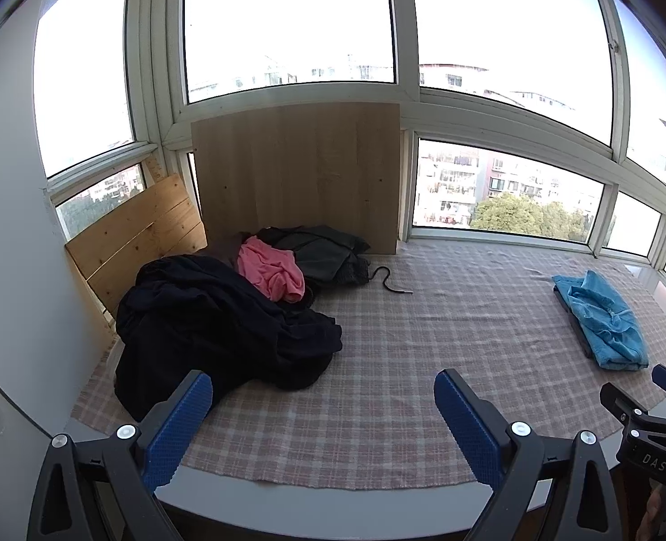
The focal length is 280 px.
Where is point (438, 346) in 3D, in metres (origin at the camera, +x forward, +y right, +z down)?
(0.454, 0.190, 0.133)

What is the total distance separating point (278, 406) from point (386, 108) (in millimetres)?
649

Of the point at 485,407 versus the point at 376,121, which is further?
the point at 376,121

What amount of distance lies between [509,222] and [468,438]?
91.5 centimetres

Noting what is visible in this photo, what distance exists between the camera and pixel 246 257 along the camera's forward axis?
22.01 inches

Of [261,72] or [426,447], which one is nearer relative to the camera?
[426,447]

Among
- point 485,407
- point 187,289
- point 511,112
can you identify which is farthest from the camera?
point 511,112

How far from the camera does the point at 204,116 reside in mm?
621

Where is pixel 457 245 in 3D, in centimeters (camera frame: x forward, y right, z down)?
(77.9, 37.6, -8.0)

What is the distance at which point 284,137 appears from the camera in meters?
0.61

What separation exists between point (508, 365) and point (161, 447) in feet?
1.70

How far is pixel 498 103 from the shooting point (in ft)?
1.81

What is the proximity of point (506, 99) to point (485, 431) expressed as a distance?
0.86m

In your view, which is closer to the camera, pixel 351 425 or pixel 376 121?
pixel 351 425

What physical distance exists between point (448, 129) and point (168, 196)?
2.519 feet

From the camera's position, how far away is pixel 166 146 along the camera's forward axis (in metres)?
0.66

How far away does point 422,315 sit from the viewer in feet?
1.72

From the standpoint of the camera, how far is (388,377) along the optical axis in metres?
0.40

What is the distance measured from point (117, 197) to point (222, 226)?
32.3cm

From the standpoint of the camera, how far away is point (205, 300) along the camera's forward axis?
38.1cm

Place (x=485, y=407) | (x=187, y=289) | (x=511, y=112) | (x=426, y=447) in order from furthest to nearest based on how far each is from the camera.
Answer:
1. (x=511, y=112)
2. (x=187, y=289)
3. (x=426, y=447)
4. (x=485, y=407)

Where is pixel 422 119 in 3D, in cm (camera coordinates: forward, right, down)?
(59.6, 22.5, -38.3)

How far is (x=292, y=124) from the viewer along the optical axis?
59.6 cm
